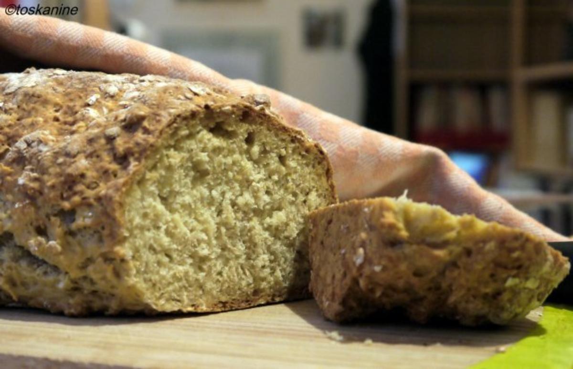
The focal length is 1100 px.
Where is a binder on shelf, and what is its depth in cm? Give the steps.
Location: (546, 129)
Edges: (546, 90), (546, 167)
Span in the image = 167 - 90 = 77 px
Actual span ≈ 28.0 cm
Depth = focal length · actual span / span in the image = 1100 · 28.0 / 77 = 400.0 cm
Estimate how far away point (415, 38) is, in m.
4.529
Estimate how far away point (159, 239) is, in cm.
206.7
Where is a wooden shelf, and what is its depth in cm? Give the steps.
Location: (457, 75)
Edges: (409, 75), (509, 76)
Span in the image = √((509 - 409)² + (76 - 75)²) = 100 px
Actual span ≈ 40.9 cm
Depth = focal length · actual span / span in the image = 1100 · 40.9 / 100 = 449.9 cm
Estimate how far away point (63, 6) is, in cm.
250.1
